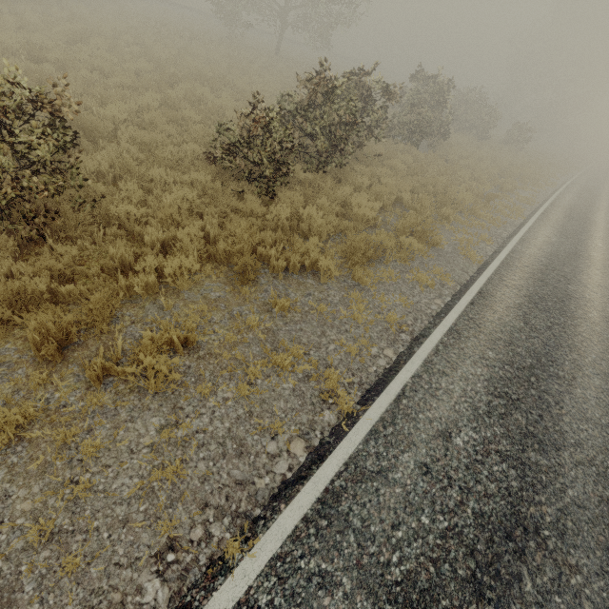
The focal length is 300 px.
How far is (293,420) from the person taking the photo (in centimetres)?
388

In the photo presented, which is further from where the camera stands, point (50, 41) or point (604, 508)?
point (50, 41)

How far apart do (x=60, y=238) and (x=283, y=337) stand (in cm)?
390

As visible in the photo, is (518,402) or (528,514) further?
(518,402)

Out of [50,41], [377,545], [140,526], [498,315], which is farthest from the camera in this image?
[50,41]

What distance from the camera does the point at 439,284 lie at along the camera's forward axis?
24.0ft

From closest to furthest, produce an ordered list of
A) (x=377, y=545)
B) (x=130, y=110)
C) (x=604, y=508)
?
(x=377, y=545)
(x=604, y=508)
(x=130, y=110)

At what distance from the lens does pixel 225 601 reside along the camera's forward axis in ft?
8.05

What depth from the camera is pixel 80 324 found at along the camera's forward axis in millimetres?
4047

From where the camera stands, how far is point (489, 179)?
54.7 ft

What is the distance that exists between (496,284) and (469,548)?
253 inches

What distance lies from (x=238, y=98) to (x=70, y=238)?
38.4ft

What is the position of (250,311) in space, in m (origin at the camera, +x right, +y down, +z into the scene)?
(-0.88, 0.12, 5.00)

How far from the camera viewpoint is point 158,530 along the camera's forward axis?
277 centimetres

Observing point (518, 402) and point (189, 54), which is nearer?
point (518, 402)

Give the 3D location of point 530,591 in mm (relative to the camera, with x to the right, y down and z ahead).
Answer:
(2238, 2841, 3016)

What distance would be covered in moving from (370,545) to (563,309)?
25.8 ft

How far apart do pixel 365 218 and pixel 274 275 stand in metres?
3.44

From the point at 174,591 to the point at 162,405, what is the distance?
5.52 feet

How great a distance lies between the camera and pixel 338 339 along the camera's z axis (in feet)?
16.8

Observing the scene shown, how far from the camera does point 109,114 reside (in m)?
8.15

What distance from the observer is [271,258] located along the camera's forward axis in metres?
5.71
